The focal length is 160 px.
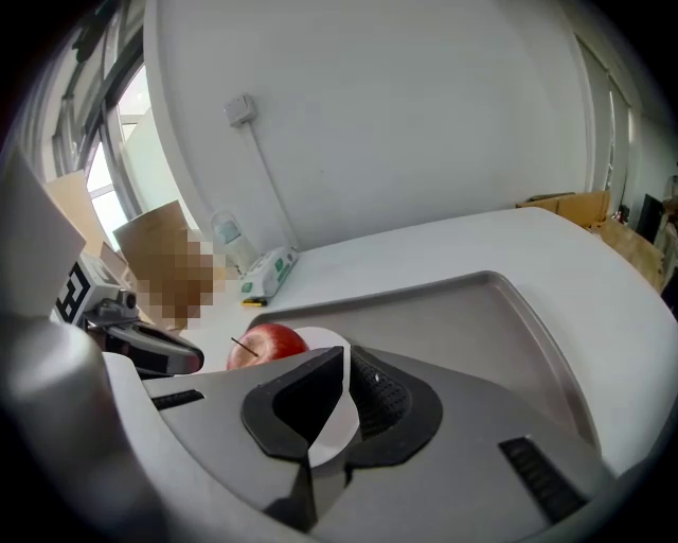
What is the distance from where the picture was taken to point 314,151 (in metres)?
0.41

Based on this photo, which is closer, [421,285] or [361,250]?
[421,285]

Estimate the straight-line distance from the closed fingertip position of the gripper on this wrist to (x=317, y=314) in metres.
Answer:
0.13

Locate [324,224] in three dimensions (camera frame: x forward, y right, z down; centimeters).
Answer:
(54.6, -6.9, -16.4)

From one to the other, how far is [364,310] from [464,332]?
124mm

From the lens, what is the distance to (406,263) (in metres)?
0.29

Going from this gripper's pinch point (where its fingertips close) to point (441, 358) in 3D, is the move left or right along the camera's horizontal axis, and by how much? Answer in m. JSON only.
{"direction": "right", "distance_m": 0.102}

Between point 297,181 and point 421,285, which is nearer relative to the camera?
point 421,285

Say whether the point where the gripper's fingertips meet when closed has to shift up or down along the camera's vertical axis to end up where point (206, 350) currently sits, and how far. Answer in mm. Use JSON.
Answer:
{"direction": "down", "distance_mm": 116}

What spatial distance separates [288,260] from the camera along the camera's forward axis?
410 mm

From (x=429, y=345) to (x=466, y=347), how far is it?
39 millimetres

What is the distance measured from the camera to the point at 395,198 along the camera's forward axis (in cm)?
49.3

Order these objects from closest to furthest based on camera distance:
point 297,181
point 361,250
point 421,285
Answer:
1. point 421,285
2. point 361,250
3. point 297,181

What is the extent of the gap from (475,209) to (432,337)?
0.62m

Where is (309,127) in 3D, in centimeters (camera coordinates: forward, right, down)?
(37.1, -10.1, -41.9)

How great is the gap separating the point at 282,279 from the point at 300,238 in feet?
0.82

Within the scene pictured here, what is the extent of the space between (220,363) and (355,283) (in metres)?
0.29

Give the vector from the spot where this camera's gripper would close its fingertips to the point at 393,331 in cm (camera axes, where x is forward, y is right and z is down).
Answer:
(6.9, 6.4, 1.7)

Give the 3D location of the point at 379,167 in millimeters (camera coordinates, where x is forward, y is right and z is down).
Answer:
(439, 109, -321)

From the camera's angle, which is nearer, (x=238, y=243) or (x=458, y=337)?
(x=458, y=337)

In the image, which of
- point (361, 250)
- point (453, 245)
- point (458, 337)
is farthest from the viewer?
point (361, 250)

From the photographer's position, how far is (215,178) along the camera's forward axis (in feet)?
1.42

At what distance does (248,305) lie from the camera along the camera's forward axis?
343 millimetres

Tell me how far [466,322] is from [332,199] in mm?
488

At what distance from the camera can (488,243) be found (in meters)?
0.25

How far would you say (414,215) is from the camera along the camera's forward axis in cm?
52.2

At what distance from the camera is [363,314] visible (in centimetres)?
20.9
